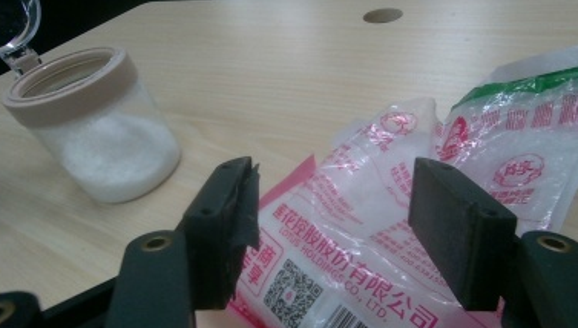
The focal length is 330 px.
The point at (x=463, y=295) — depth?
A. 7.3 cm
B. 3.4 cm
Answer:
A
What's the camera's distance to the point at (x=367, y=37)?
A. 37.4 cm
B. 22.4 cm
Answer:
A
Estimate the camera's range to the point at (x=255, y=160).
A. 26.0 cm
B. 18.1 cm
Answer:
A
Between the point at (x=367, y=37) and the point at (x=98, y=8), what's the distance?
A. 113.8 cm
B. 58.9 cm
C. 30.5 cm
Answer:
A
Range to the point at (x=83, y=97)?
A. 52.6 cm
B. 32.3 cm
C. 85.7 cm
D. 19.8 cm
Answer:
D
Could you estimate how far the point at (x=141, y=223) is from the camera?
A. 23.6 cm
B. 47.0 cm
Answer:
A
